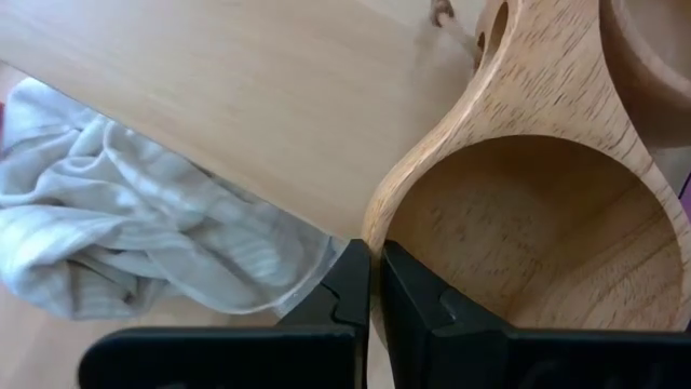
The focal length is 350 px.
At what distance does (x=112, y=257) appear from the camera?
244 mm

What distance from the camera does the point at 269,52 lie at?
17.6cm

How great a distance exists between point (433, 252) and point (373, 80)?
0.095 meters

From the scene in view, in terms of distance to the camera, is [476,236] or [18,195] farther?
[18,195]

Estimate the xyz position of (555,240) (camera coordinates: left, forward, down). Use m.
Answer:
(-0.073, 0.122, 0.015)

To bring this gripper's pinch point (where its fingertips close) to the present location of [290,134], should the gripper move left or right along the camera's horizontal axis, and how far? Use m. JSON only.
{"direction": "left", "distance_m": 0.038}

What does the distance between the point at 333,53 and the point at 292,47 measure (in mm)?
21

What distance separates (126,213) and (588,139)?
0.272m

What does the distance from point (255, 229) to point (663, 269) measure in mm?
218

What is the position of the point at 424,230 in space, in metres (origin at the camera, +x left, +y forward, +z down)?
(-0.027, 0.122, 0.011)

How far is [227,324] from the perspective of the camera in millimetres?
312

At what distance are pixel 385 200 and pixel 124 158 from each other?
24.4cm

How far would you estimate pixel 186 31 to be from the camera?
0.579ft

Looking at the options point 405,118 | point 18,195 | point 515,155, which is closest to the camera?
point 515,155

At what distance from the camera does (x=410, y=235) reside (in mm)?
121

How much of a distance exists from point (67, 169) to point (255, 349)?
0.316 metres

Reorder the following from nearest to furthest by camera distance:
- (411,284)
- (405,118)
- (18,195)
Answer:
1. (411,284)
2. (405,118)
3. (18,195)

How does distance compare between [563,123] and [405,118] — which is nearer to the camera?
[563,123]

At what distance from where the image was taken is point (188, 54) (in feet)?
0.578

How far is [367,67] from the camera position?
17.6 cm

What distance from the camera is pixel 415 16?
6.95 inches

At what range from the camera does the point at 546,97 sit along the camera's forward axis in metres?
0.092

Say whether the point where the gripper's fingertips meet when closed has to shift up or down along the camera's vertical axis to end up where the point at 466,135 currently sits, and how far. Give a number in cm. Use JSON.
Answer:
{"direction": "up", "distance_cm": 3.6}

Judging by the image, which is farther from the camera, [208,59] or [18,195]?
[18,195]

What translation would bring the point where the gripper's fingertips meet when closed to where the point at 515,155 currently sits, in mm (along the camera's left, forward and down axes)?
(-45, 6, -33)

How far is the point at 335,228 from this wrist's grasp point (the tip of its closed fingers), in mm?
65

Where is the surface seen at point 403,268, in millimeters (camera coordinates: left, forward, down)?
(-13, 84, 17)
